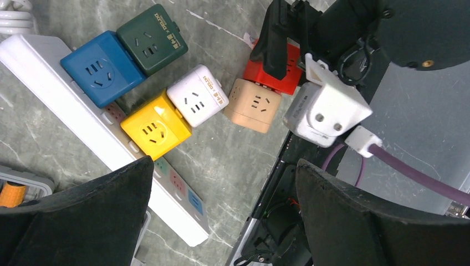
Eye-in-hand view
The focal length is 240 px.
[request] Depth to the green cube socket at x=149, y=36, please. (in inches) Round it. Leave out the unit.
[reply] 10
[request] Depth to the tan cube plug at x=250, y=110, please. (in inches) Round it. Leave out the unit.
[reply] 12
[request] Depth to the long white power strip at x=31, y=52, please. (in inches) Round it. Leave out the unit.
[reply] 8
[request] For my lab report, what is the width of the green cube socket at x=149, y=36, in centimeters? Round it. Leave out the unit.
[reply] 6
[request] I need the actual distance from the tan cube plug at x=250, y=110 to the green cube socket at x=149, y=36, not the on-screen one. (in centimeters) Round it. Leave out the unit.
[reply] 14
